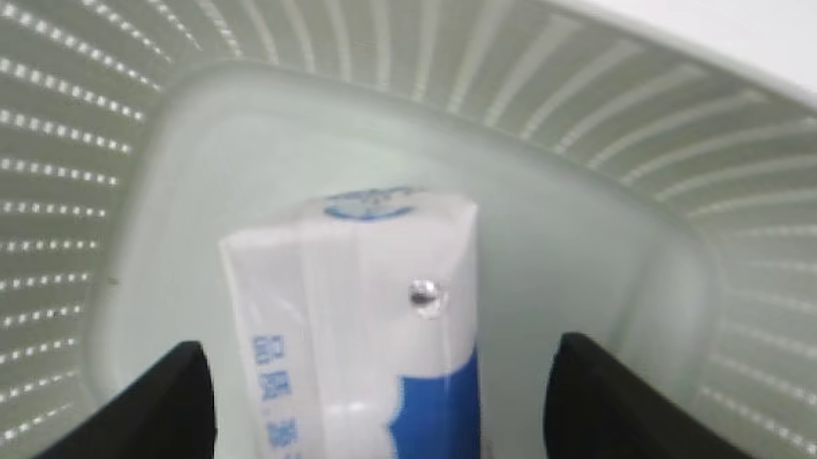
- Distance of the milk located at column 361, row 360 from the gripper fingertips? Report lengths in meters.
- 0.033 m away.
